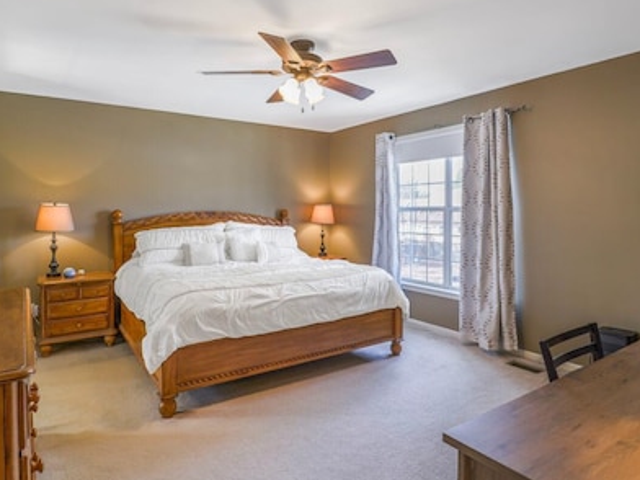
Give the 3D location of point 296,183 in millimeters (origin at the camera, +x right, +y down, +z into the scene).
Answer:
(-319, -788, 5849)

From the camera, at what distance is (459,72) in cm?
348

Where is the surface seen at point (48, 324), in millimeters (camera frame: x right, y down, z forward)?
(-2487, 758, 4041)

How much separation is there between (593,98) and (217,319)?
3.31 m

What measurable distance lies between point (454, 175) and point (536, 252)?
1.24m

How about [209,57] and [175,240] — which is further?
[175,240]

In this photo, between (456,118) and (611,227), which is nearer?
(611,227)

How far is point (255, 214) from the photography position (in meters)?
5.59

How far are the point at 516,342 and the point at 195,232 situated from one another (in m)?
3.45

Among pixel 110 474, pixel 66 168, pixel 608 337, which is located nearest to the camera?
pixel 110 474

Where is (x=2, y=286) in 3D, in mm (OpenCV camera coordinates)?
(-3022, 430, 4189)

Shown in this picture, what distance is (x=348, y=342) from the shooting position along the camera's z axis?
370 centimetres

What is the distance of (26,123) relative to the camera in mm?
4234

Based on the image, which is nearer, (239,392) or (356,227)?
(239,392)

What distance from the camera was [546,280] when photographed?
3.69 meters

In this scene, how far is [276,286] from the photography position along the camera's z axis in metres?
3.38

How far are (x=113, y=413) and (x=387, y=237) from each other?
3.35m

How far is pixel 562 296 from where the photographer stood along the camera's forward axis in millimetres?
3588

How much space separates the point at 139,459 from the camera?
243 cm

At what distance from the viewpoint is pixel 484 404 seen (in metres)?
3.04

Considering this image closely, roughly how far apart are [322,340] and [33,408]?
83.1 inches

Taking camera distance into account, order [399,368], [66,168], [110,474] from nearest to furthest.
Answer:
[110,474]
[399,368]
[66,168]

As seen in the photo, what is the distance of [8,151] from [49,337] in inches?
72.3
